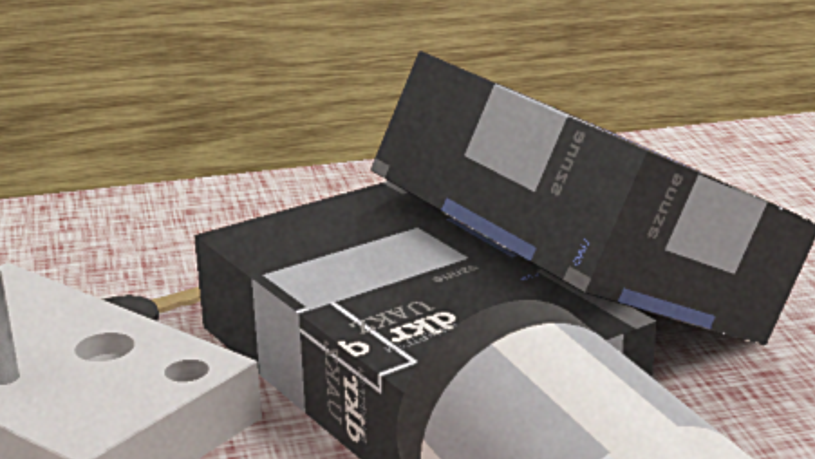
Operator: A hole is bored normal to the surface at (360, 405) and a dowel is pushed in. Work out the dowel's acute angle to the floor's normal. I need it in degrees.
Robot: 90
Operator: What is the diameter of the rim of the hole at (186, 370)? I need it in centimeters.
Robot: 1.4
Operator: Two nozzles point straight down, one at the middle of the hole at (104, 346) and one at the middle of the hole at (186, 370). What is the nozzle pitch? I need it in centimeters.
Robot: 3.2
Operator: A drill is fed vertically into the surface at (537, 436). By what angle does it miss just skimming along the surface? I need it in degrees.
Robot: 54
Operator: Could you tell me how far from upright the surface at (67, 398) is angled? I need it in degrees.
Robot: 90
